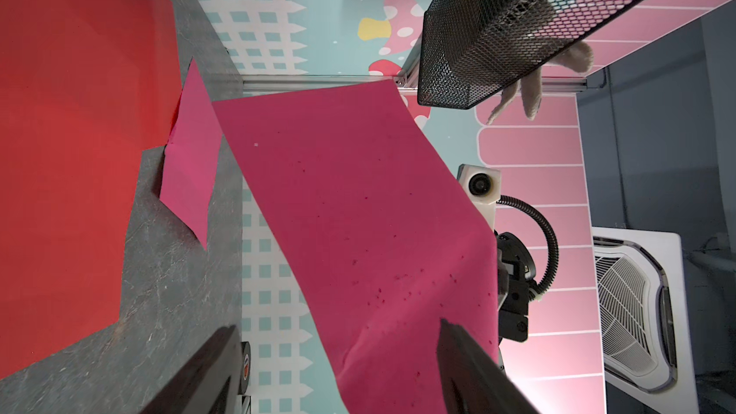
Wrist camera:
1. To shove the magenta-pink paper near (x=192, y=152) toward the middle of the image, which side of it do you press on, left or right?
left
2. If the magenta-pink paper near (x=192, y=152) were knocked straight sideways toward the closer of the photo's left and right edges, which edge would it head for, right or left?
left
